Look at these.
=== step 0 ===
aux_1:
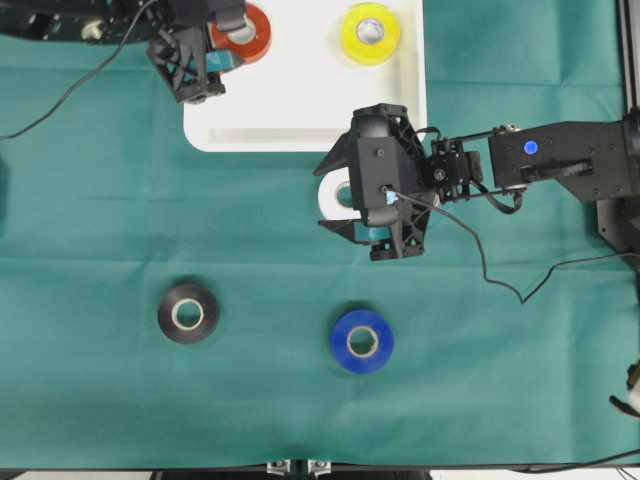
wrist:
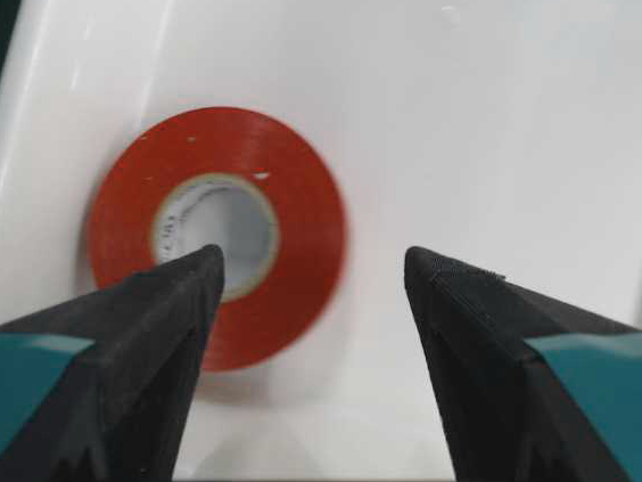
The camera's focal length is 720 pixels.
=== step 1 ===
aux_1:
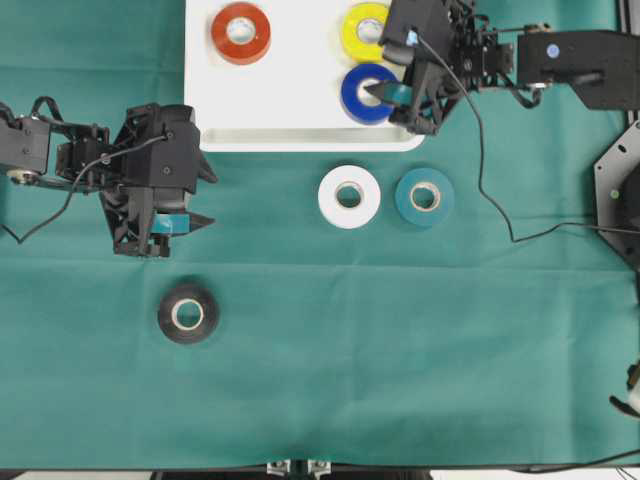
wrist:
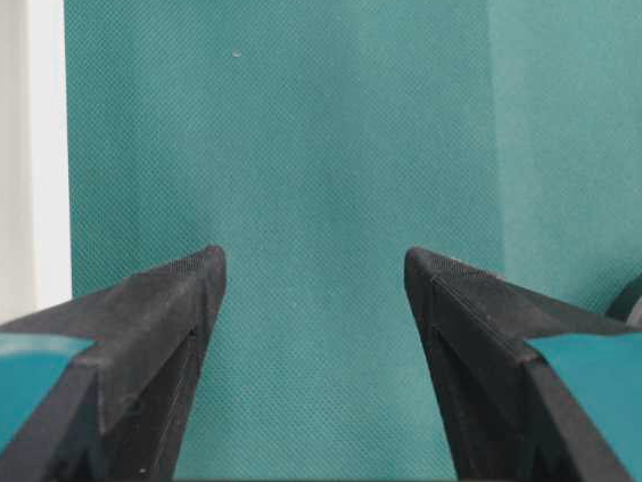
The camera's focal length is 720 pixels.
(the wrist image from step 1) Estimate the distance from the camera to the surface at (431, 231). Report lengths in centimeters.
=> roughly 23.7 cm
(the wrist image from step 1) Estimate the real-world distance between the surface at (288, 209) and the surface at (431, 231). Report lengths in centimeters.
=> roughly 4.7 cm
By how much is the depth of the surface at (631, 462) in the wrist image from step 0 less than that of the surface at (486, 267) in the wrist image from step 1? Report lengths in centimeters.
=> 14.8 cm
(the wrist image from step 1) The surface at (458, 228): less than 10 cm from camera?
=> no
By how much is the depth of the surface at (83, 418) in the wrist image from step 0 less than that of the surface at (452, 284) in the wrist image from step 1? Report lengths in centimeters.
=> 4.1 cm
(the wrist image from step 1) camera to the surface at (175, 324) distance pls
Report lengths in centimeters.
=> roughly 13.0 cm
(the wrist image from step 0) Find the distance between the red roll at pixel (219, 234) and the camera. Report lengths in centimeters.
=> roughly 21.0 cm
